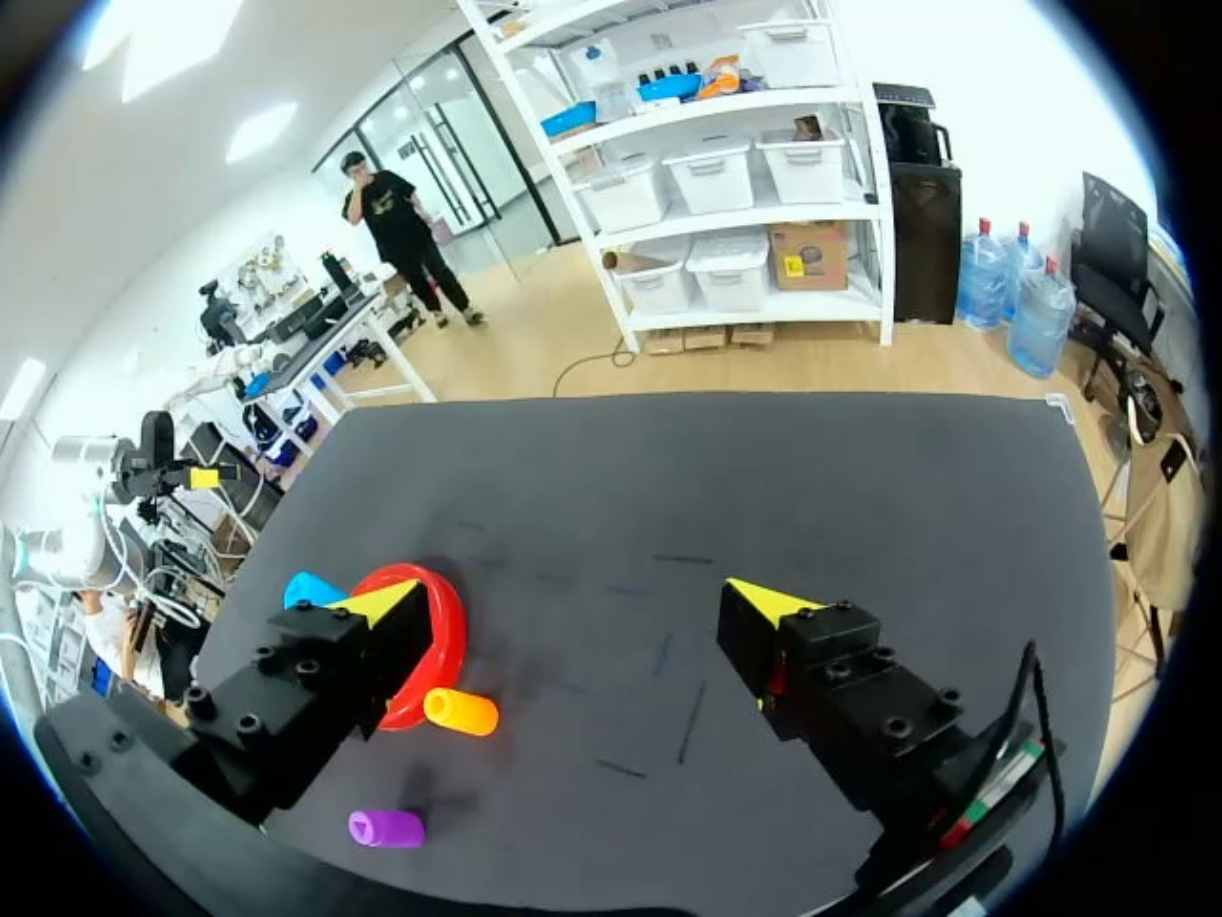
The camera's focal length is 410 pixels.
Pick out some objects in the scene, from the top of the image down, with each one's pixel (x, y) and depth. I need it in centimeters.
1. white storage bin: [800, 170], 87.6 cm
2. white storage bin: [711, 174], 101.7 cm
3. white storage bin: [627, 193], 115.8 cm
4. white metal shelf: [768, 209], 102.0 cm
5. cardboard box: [812, 255], 117.6 cm
6. white storage bin: [730, 270], 124.4 cm
7. white storage bin: [671, 289], 143.5 cm
8. white metal shelf: [862, 300], 114.4 cm
9. cardboard box: [749, 333], 140.6 cm
10. cardboard box: [699, 337], 153.2 cm
11. cardboard box: [661, 342], 162.7 cm
12. red plate: [440, 667], 27.3 cm
13. orange plastic cup: [447, 707], 21.4 cm

